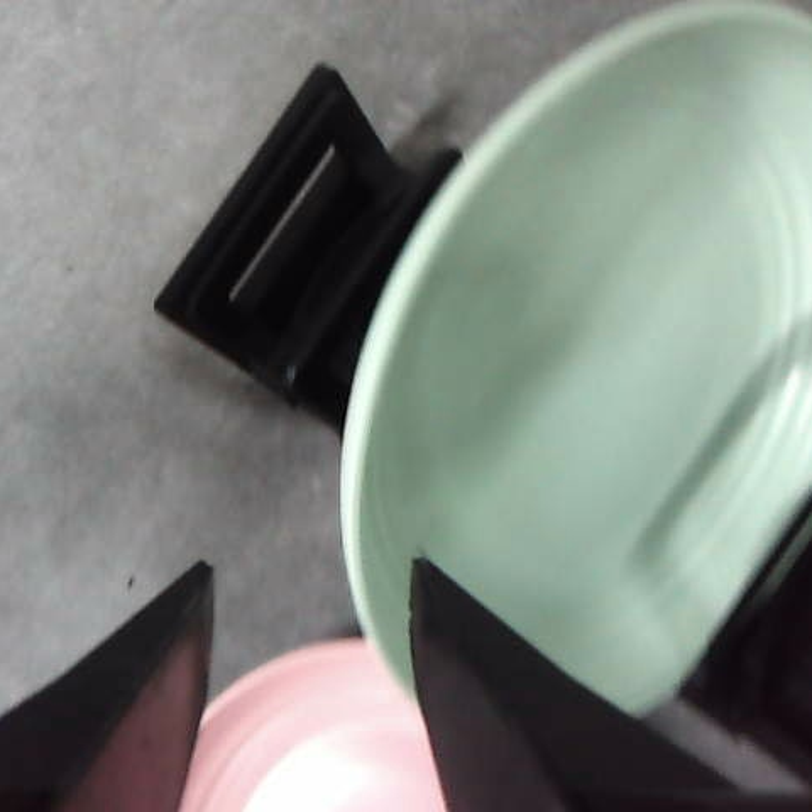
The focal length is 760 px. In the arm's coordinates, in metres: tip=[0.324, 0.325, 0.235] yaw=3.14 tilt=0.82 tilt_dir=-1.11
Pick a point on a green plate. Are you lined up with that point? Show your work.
Green plate: at (599, 374)
Where the gripper would land if it went straight down: (529, 640)
Offset right in the image ~ 0.042 m
Offset up in the image ~ 0.069 m
Image right, in the arm's axes = (cos(yaw), sin(yaw)) = (cos(3.14), sin(3.14)) = (-1.000, 0.002)
Image up, in the arm's axes = (-sin(yaw), cos(yaw)) = (-0.002, -1.000)
Move = offset right * image right + offset up * image up = 0.042 * (-1.000, 0.002) + 0.069 * (-0.002, -1.000) = (-0.042, -0.069) m
New position = tip + move = (0.324, 0.325) + (-0.042, -0.069) = (0.282, 0.256) m
Distance to move = sqrt((-0.042)**2 + (-0.069)**2) = 0.081 m
Lined up (within 0.02 m)? 0.081 >= 0.02, so no
